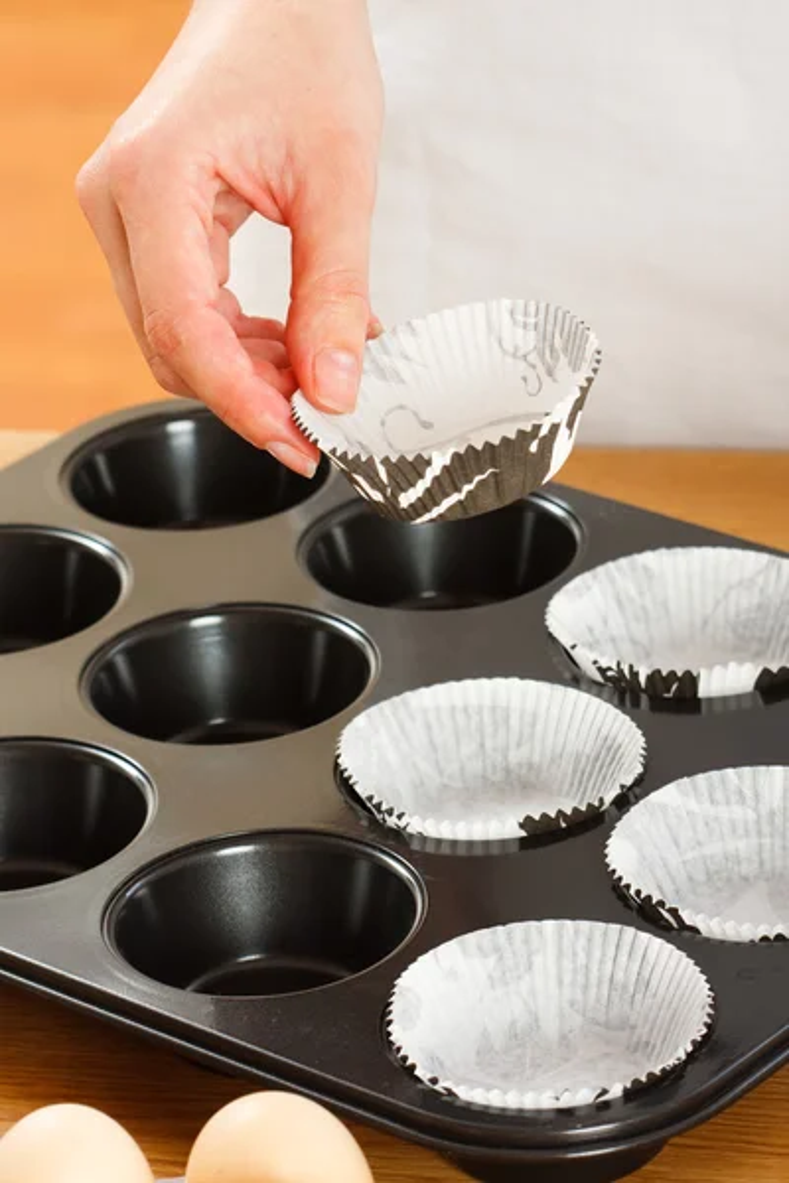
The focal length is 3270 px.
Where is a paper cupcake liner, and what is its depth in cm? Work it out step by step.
Pixel: (549, 1012)
Edges: (387, 1024), (711, 1004)
Apparent size = √((711 − 387)² + (1024 − 1004)²) = 325 px
Real size ≈ 6.9 cm
Distance from the camera = focal length × real size / apparent size = 3270 × 6.9 / 325 = 69.4 cm
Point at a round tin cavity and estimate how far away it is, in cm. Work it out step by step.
Pixel: (265, 915)
Edges: (107, 927), (419, 900)
Apparent size = √((419 − 107)² + (927 − 900)²) = 313 px
Real size ≈ 7.2 cm
Distance from the camera = focal length × real size / apparent size = 3270 × 7.2 / 313 = 75.2 cm
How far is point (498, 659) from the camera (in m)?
0.821
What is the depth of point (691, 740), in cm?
77.7
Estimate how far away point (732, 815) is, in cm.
75.4
